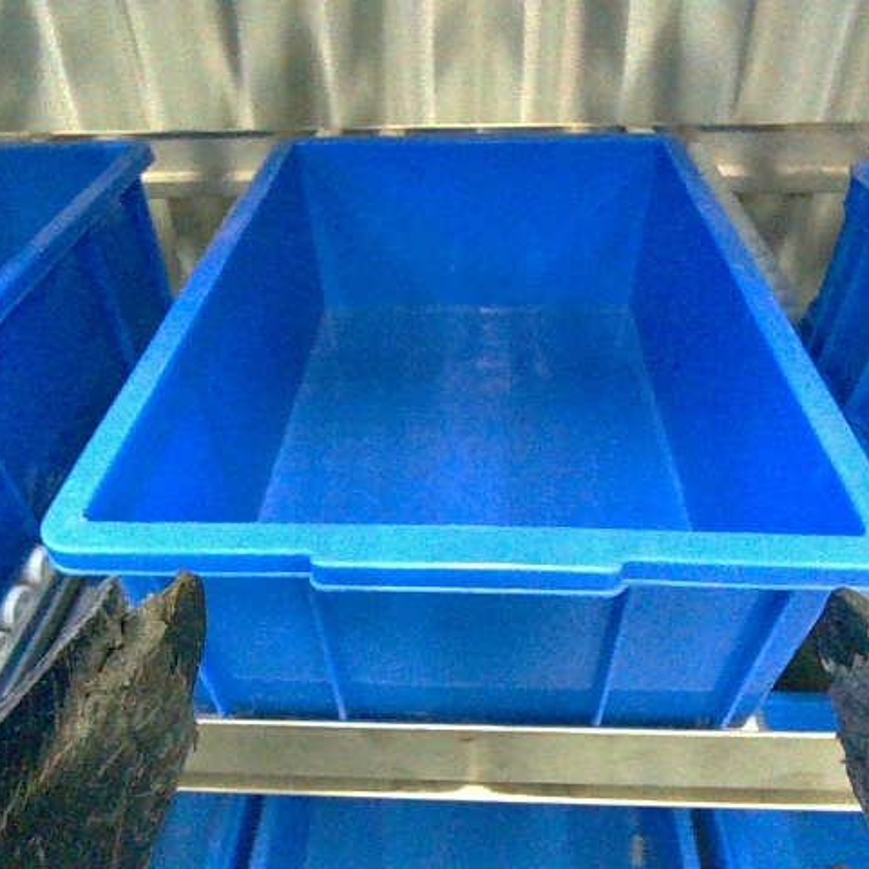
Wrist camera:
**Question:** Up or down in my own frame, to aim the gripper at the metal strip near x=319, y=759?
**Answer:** down

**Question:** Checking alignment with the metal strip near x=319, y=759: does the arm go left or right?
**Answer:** left

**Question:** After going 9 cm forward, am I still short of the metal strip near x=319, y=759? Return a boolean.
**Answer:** true

